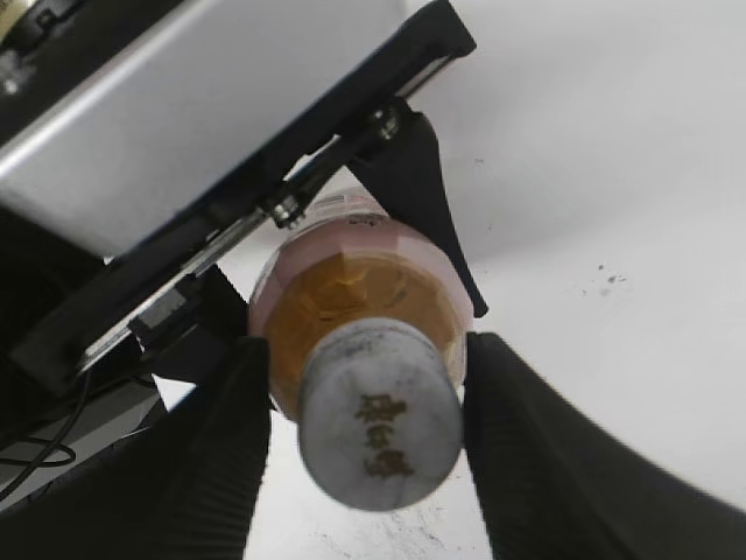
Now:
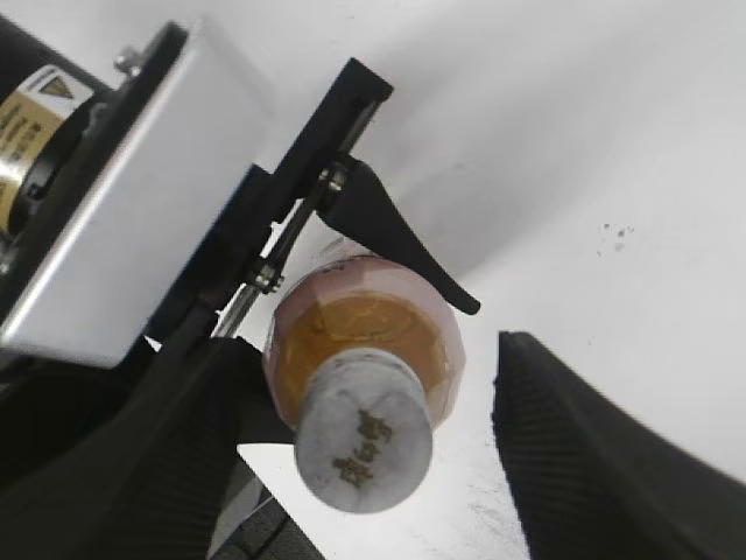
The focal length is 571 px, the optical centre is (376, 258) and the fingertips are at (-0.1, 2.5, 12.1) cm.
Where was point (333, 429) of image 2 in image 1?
[355, 408]
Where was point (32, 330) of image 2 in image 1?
[29, 177]
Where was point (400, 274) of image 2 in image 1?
[431, 250]
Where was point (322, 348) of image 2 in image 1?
[335, 305]
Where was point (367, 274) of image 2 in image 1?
[401, 239]
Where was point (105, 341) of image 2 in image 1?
[116, 222]
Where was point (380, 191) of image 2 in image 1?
[432, 155]
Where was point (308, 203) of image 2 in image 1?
[350, 142]
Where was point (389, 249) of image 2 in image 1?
[419, 218]
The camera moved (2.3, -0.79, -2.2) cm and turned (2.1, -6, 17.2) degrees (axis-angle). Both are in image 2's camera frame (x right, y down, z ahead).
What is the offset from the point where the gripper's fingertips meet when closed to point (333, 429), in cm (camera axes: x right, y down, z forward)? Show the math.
Same point in image 1: (355, 408)
Lens distortion: small
Without the rotation = (355, 408) rotated by (-2.1, 6, -17.2) degrees = (463, 422)
Shift in x = 463 - 333 = 130 px
Pixels from centre = 463 - 376 = 87 px
Depth = (focal length * move right - pixels from centre * move ahead) / shift = (571 * 2.3 - 87 * (-2.2)) / 130 = (1313.3 - (-191.4)) / 130 = 1504.7 / 130 = 11.6 cm
Right of the camera = (x - centre x) * depth / focal length = (333 - 376) * 11.6 / 571 = -0.9 cm
Down from the camera = (y - centre y) * depth / focal length = (429 - 258) * 11.6 / 571 = 3.5 cm
Offset = (right, down, depth) - fingertips = (-0.9, 3.5, 11.6) - (-0.1, 2.5, 12.1) = (-0.8, 1.0, -0.5) cm
Would the fingertips close on that exact spot? yes
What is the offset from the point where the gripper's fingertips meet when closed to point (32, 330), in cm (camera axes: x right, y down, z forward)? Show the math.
Same point in image 1: (29, 177)
Lens distortion: small
Without the rotation = (29, 177) rotated by (-2.1, 6, -17.2) degrees = (101, 293)
Shift in x = 101 - 32 = 69 px
Pixels from centre = 101 - 376 = -275 px
Depth = (focal length * move right - pixels from centre * move ahead) / shift = (571 * 2.3 - (-275) * (-2.2)) / 69 = (1313.3 - 605) / 69 = 708.3 / 69 = 10.3 cm
Right of the camera = (x - centre x) * depth / focal length = (32 - 376) * 10.3 / 571 = -6.2 cm
Down from the camera = (y - centre y) * depth / focal length = (330 - 258) * 10.3 / 571 = 1.3 cm
Offset = (right, down, depth) - fingertips = (-6.2, 1.3, 10.3) - (-0.1, 2.5, 12.1) = (-6.1, -1.2, -1.8) cm
Would the fingertips close on that exact spot? no
